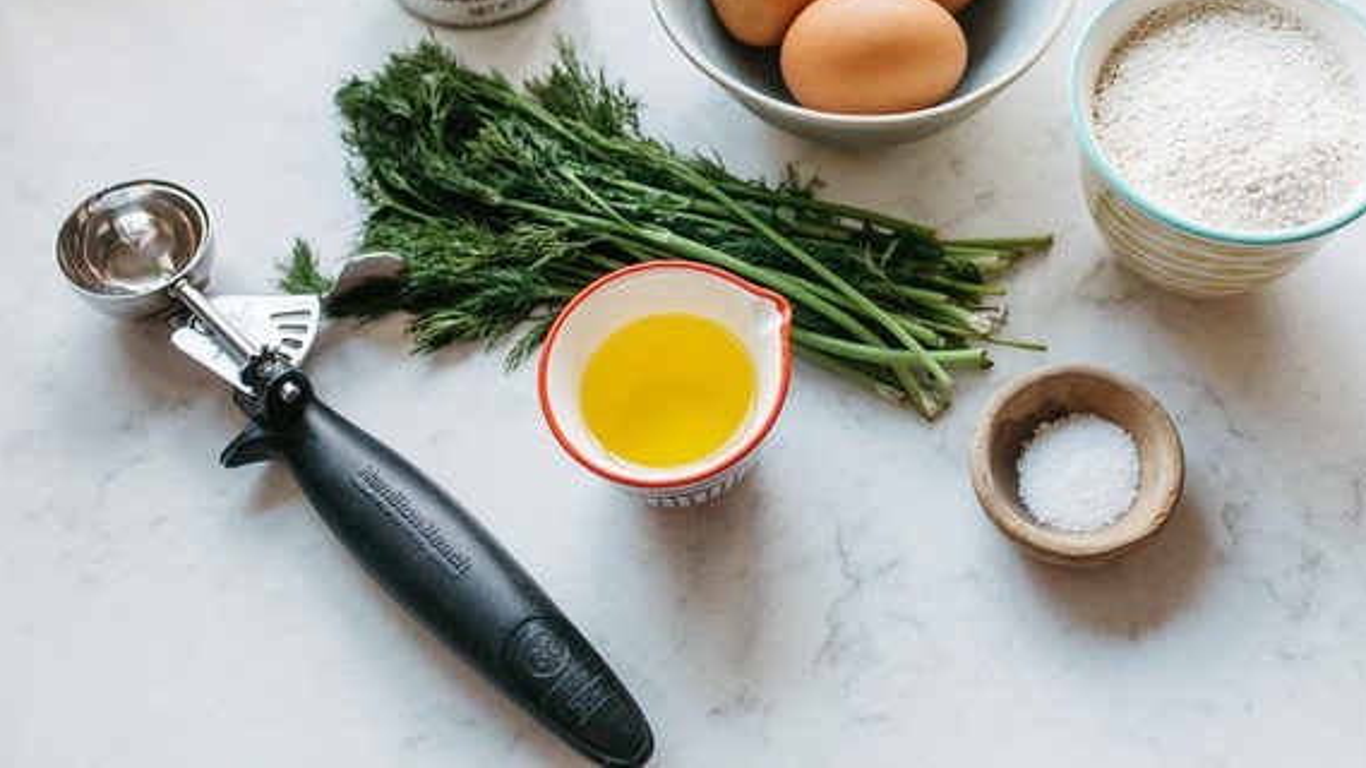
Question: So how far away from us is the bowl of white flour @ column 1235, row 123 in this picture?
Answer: Approximately 24.4 inches.

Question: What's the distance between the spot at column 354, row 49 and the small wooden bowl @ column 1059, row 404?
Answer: Approximately 10.6 inches.

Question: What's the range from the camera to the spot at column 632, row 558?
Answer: Approximately 24.6 inches.

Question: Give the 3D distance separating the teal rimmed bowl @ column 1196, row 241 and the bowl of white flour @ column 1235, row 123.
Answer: Approximately 1.6 inches.

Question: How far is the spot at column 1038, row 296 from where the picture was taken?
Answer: Approximately 26.2 inches.

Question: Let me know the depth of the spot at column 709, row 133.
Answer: Approximately 27.6 inches.

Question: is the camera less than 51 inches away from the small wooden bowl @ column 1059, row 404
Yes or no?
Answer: Yes.

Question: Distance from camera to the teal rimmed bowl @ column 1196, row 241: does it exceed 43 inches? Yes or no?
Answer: No.

